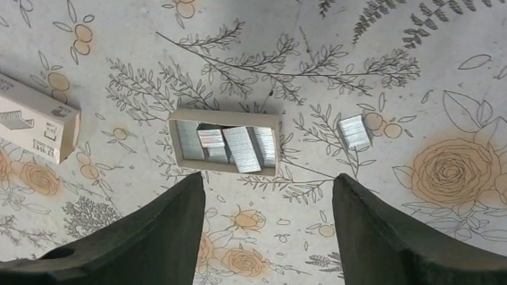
how far left-right is the small white box near x=30, y=119 relative to the hand
left 12.9 centimetres

Please report the distance between the lens and the small white box near x=30, y=119.
20.9 centimetres

